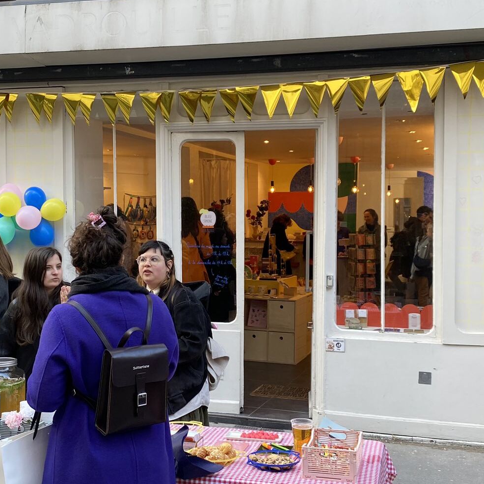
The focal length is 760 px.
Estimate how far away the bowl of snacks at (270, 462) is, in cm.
370.1
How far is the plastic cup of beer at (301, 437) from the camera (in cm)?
383.2
